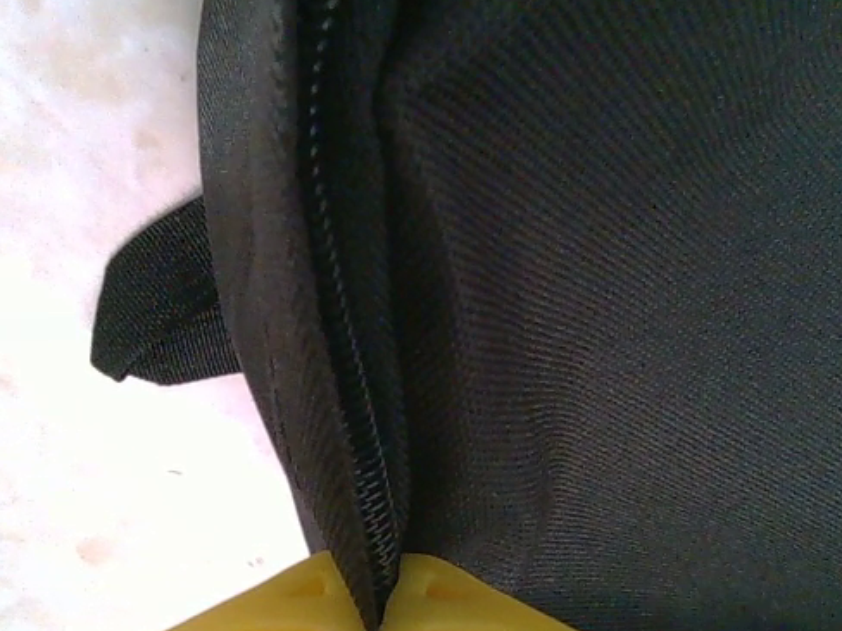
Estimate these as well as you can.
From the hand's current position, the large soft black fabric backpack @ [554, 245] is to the right.
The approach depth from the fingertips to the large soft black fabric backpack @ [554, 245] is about 8.7 cm.
